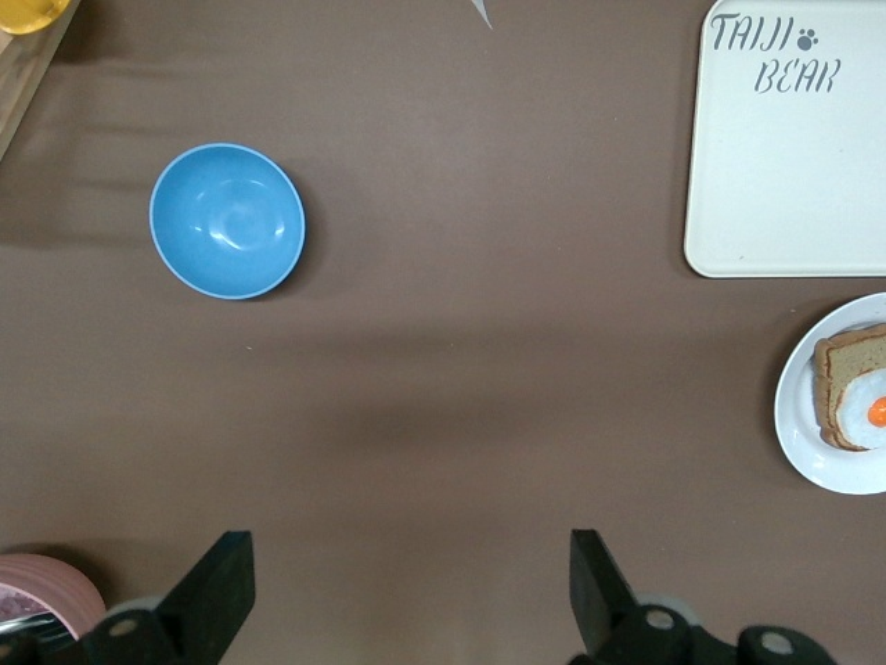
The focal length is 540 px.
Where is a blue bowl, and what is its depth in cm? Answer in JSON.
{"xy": [226, 208], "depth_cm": 50.3}
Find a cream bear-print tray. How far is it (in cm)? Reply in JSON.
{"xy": [785, 201], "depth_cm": 53.5}
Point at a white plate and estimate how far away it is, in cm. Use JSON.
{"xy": [845, 471], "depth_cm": 58.3}
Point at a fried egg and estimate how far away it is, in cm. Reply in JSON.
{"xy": [863, 401], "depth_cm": 55.2}
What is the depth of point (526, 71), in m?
0.499
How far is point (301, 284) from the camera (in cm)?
53.2
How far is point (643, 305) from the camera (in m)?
0.553
